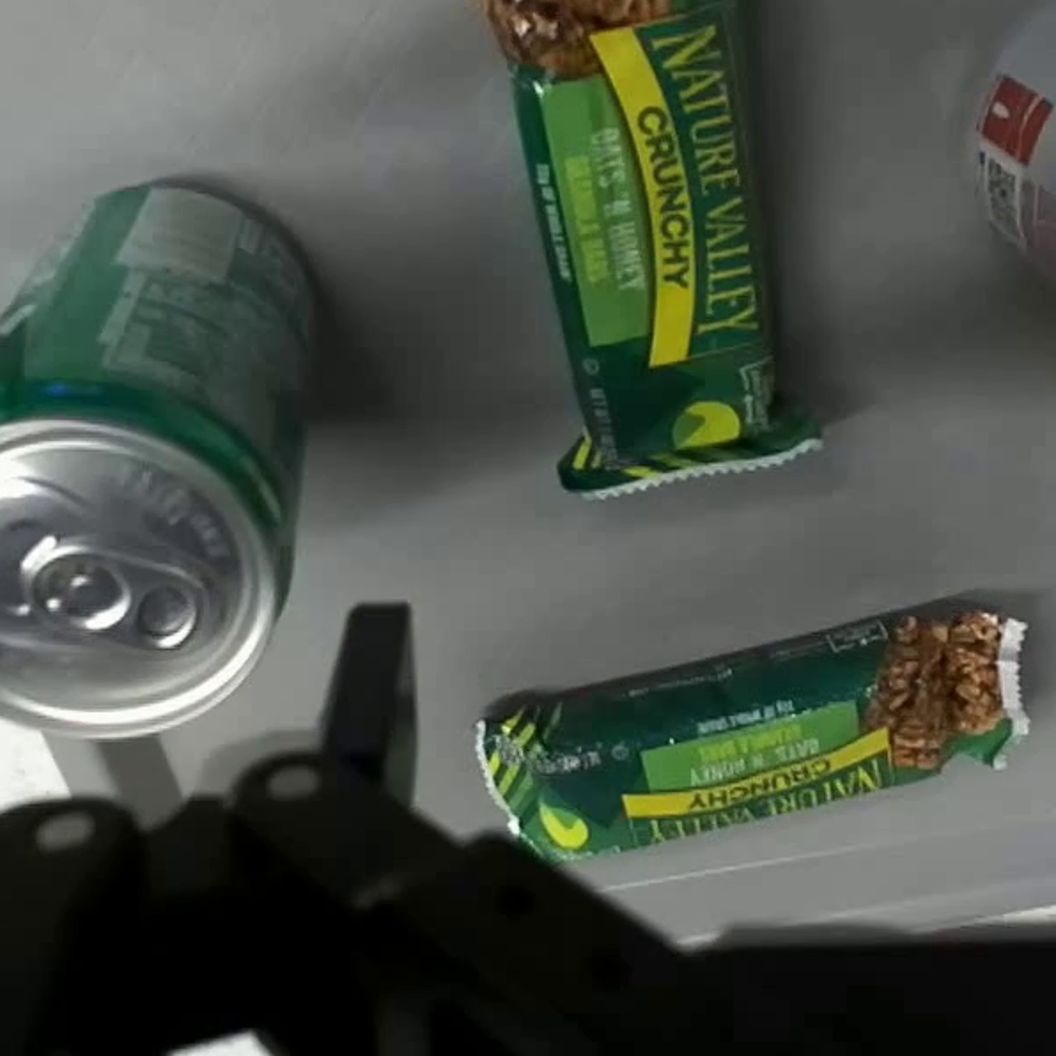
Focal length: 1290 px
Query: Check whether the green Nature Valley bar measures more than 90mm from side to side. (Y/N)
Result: N
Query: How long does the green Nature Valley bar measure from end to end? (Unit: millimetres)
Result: 134mm
